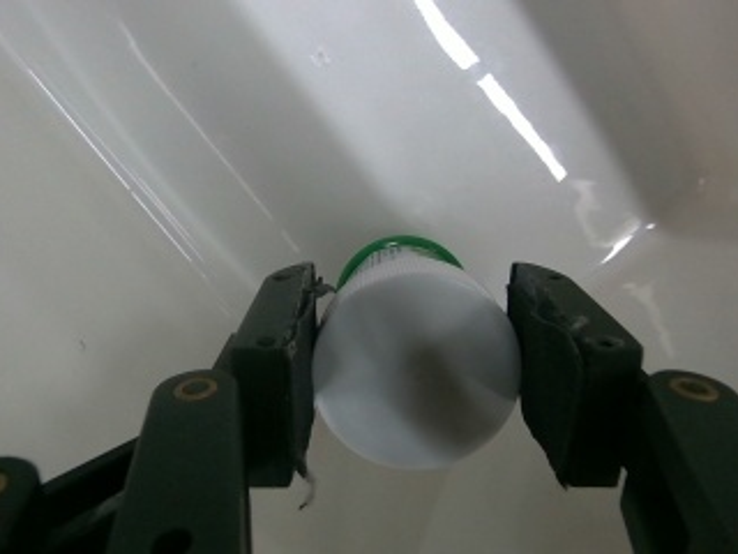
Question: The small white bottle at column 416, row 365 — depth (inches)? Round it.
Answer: About 3 inches from the camera.

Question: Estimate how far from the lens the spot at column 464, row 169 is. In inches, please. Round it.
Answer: Approximately 6 inches.

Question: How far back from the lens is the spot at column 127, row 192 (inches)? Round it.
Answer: It's 6 inches away.

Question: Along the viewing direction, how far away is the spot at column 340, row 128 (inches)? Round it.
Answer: Maybe 6 inches.

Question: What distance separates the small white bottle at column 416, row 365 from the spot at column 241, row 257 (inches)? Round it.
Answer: Straight line: 4 inches.

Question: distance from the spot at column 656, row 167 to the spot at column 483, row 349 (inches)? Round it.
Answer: Looks like 4 inches.

